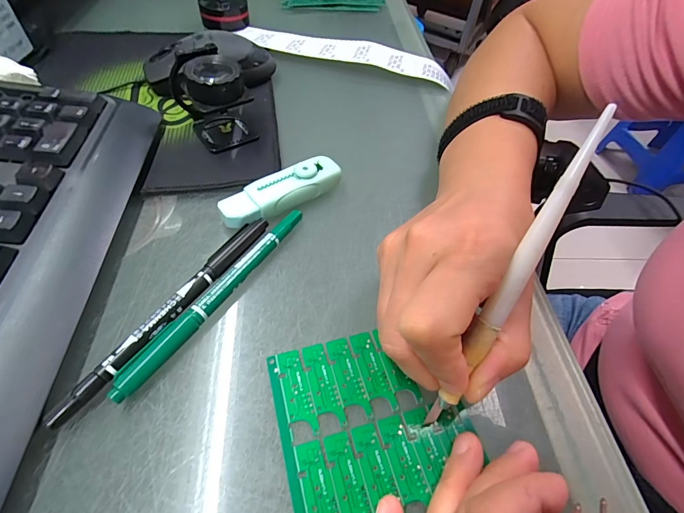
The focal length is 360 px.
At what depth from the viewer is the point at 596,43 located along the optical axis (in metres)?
0.247

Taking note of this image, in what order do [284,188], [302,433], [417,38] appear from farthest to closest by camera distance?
1. [417,38]
2. [284,188]
3. [302,433]

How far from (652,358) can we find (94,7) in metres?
0.638

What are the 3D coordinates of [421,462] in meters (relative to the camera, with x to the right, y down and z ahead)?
(0.035, 0.091, 0.159)

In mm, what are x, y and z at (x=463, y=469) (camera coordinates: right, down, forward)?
(50, 87, 147)

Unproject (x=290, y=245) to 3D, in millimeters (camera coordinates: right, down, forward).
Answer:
(-33, -7, 229)

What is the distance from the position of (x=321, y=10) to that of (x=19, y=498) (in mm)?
532

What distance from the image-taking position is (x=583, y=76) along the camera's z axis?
0.859ft

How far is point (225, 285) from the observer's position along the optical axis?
0.196 m

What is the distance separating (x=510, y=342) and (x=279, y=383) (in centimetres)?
10.8

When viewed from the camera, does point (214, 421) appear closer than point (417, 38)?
Yes

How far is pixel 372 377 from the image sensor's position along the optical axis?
0.180 meters

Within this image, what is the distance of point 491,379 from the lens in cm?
15.2

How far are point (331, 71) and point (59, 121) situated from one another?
0.795ft

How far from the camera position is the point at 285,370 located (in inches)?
7.06

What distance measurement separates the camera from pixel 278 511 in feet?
0.477

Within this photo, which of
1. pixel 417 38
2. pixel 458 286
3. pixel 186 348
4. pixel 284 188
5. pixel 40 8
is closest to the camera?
pixel 458 286

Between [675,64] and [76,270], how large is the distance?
14.10 inches

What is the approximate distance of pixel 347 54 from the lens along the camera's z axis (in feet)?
1.247

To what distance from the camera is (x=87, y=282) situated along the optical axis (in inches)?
7.56

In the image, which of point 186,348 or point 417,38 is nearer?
point 186,348

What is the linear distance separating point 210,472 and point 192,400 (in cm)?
3.3

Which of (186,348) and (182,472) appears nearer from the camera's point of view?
(182,472)
